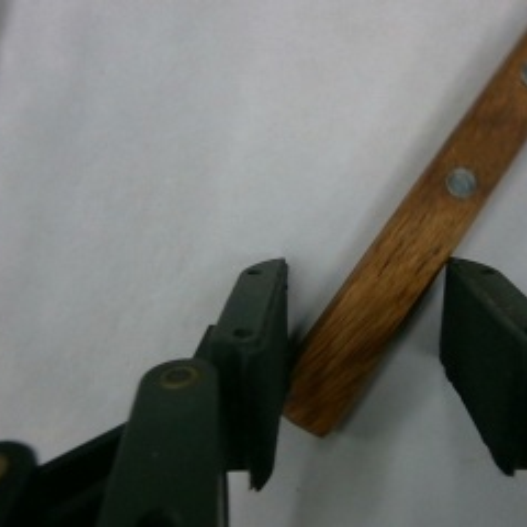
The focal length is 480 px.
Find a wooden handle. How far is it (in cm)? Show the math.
Position in the image: (389, 279)
Edges: (398, 208), (455, 246)
Apparent span = √((455 - 398)² + (246 - 208)²) = 69 px
True span ≈ 1.4 cm
Depth = focal length × true span / apparent span = 480 × 1.4 / 69 = 9.7 cm
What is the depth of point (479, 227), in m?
0.108
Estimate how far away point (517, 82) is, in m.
0.102
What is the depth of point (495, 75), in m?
0.103
